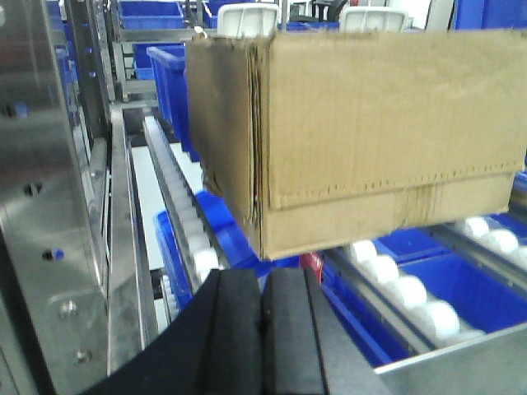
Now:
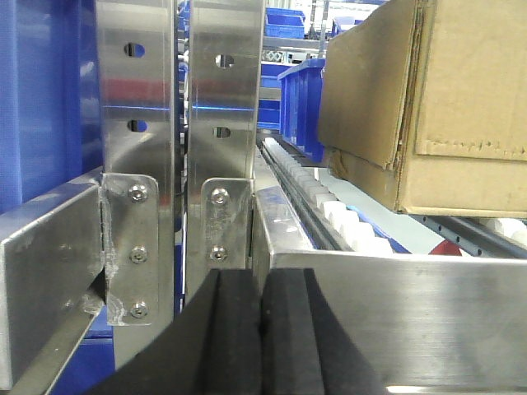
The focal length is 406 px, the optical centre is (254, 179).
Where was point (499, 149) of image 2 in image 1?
[345, 189]
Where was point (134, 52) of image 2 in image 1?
out of view
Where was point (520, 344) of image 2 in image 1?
out of view
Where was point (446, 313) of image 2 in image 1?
out of view
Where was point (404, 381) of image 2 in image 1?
out of view
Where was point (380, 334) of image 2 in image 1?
out of view
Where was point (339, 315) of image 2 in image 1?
out of view
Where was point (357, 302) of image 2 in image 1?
out of view
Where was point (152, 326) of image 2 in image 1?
out of view
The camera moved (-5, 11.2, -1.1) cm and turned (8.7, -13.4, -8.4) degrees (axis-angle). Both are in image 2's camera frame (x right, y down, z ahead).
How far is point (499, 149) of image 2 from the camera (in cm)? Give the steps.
Match in image 1: (345, 189)
Lens distortion: small
Corrected for the turn = (345, 189) rotated by (-8.7, 13.4, 8.4) degrees = (447, 277)
Shift in y = 277 - 149 = 128 px
Pixels from centre = 277 - 179 = 98 px
Depth = (focal length * move down - pixels from centre * move ahead) / shift = (406 * 11.2 - 98 * (-1.1)) / 128 = (4547.2 - (-107.8)) / 128 = 4655 / 128 = 36.4 cm
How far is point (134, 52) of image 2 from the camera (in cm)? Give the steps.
Match in image 1: out of view, so can't triangulate
Estimated depth: about 24.6 cm
